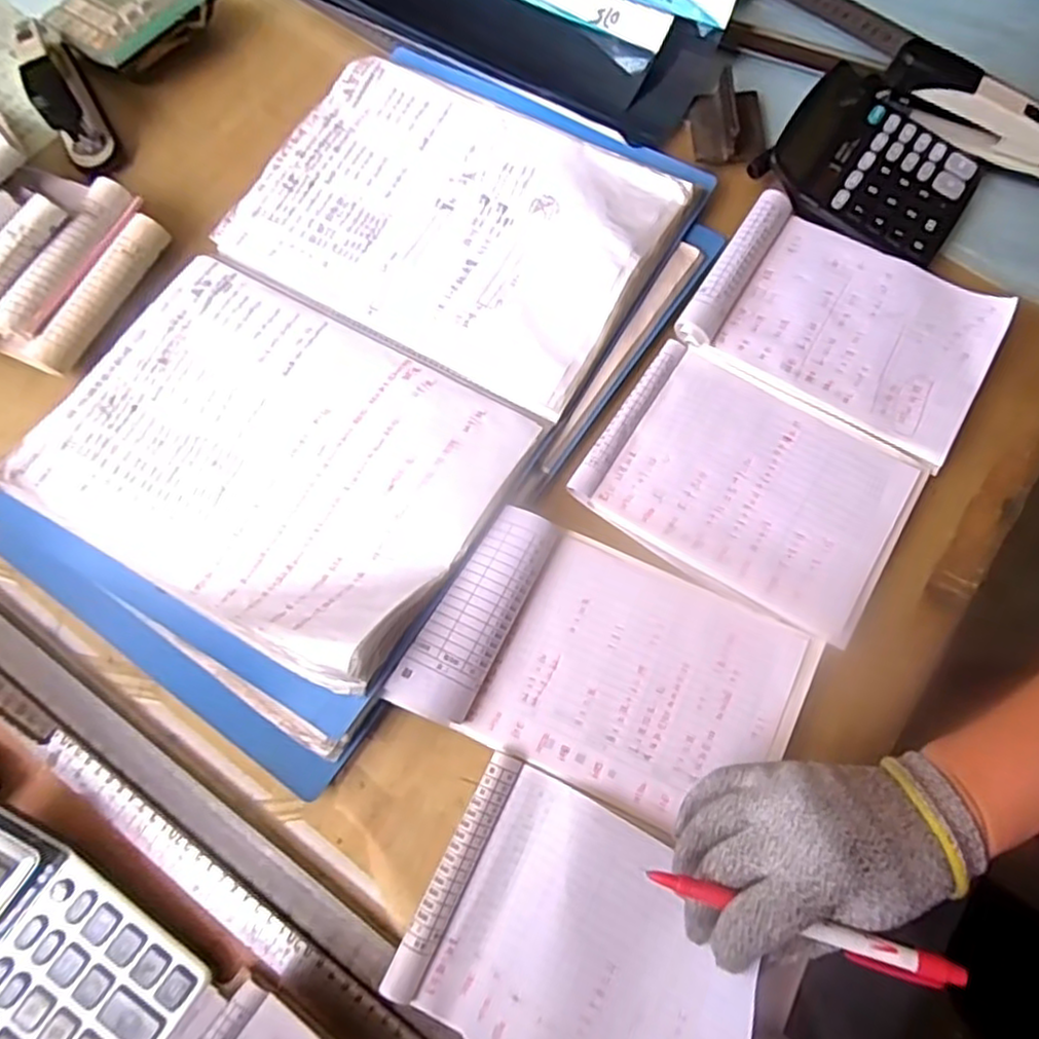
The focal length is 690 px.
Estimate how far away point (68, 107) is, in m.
0.558
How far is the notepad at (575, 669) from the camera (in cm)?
42.3
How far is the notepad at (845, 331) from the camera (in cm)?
49.0
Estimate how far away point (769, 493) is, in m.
0.455
